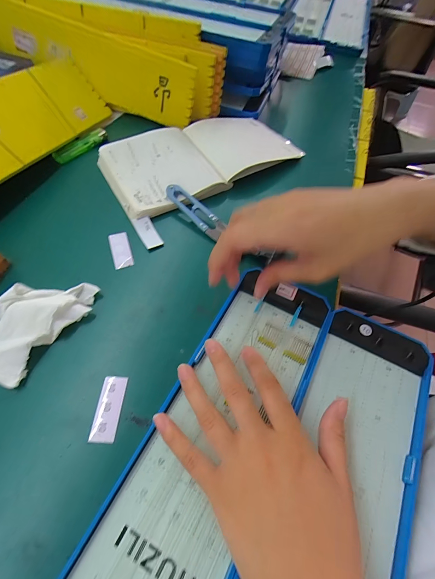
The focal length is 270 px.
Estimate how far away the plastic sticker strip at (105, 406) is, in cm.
21.1
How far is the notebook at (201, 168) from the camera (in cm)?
36.1
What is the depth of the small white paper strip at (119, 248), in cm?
28.9
